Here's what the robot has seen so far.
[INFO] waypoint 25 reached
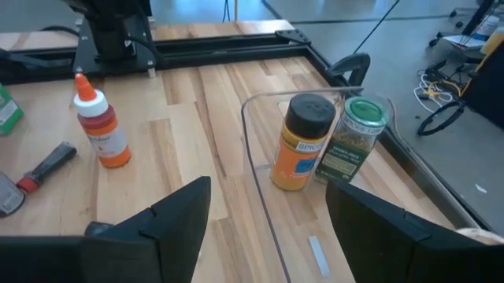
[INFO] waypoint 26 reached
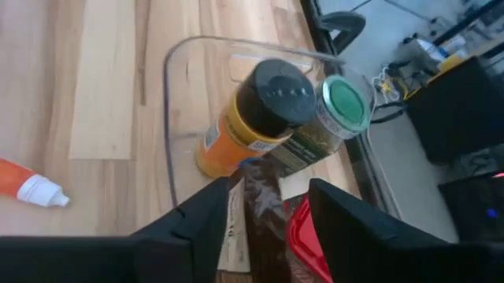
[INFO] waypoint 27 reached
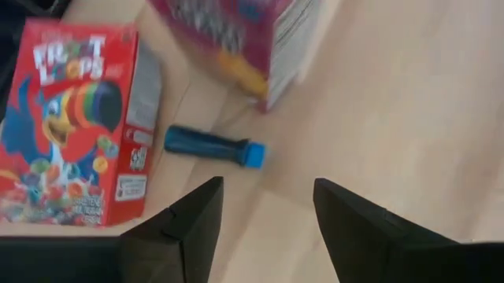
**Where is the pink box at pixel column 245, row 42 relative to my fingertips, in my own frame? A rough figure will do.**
13 millimeters left, 57 millimeters up and 16 millimeters forward, gripper frame.

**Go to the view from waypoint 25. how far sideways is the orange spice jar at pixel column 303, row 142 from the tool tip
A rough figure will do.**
40 millimeters right.

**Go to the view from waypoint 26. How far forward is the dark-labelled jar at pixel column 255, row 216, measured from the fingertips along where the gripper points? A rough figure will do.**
9 millimeters forward.

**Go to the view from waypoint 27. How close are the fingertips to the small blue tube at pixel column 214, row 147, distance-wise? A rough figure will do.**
The small blue tube at pixel column 214, row 147 is 74 millimeters away.

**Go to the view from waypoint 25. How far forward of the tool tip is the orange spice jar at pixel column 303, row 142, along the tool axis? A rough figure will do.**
It's 133 millimeters.

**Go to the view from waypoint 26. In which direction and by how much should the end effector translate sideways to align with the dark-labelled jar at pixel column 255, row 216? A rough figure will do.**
Roughly 8 millimeters left for the dark-labelled jar at pixel column 255, row 216.

